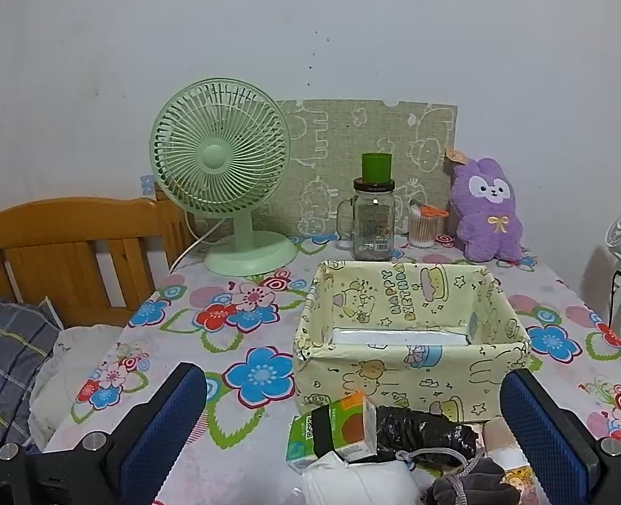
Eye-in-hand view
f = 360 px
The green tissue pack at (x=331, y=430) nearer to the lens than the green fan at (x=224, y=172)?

yes

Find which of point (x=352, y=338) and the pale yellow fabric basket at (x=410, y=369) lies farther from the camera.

point (x=352, y=338)

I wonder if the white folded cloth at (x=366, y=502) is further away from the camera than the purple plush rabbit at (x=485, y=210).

no

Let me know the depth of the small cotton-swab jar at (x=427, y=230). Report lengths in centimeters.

67.1 cm

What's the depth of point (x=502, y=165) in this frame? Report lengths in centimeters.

68.9 cm

